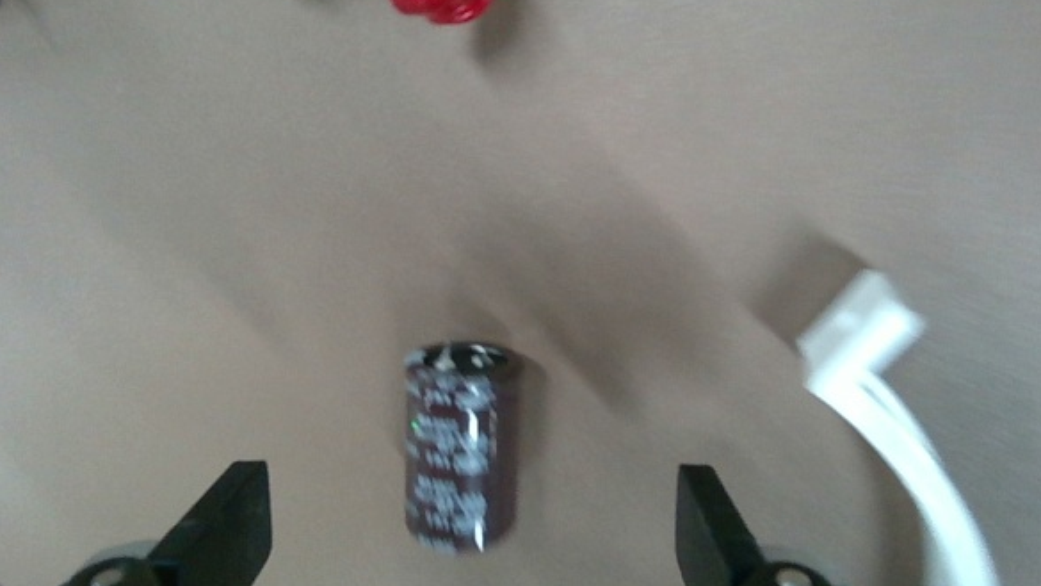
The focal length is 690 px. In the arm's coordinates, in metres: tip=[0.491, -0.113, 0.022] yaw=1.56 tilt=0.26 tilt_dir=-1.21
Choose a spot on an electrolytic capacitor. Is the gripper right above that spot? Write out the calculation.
Electrolytic capacitor: at (461, 442)
Where the gripper would land: (476, 496)
Error right in the picture ≈ -0.003 m
Error up in the picture ≈ 0.014 m
Picture right, in the arm's axes = (cos(yaw), sin(yaw)) = (cos(1.56), sin(1.56)) = (0.011, 1.000)
Picture up, in the arm's axes = (-sin(yaw), cos(yaw)) = (-1.000, 0.011)
Move = error right · picture right + error up · picture up = -0.003 · (0.011, 1.000) + 0.014 · (-1.000, 0.011) = (-0.014, -0.003) m
New position = tip + move = (0.491, -0.113) + (-0.014, -0.003) = (0.477, -0.116) m
Length of the move = √((-0.014)² + (-0.003)²) = 0.014 m
Lined up (within 0.02 m)? 0.014 < 0.02, so yes
